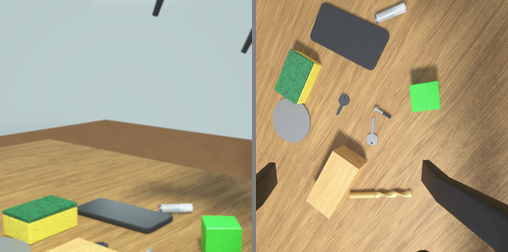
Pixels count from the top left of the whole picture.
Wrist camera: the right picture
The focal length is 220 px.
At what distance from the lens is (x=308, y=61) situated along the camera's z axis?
37.7 cm

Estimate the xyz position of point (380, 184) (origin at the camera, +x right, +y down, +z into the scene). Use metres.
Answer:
(-0.003, 0.113, 0.412)

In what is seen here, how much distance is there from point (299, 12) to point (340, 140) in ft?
0.848

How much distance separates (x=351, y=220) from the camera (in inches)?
17.28

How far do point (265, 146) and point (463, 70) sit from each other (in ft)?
1.405

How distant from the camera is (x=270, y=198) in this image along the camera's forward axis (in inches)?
19.15

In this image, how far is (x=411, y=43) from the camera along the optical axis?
36.7 cm

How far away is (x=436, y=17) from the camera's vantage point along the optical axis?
354 mm

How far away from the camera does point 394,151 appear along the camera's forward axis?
39.7 centimetres

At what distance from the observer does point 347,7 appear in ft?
1.257

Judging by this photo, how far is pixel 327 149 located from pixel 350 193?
101mm

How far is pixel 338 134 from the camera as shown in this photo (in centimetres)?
42.0

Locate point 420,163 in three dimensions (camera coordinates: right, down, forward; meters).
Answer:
(0.066, 0.066, 0.389)

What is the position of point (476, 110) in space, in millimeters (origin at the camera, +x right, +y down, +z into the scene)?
(144, -24, 358)

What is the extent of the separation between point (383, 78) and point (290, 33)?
0.695 feet

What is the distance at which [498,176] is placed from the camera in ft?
1.192
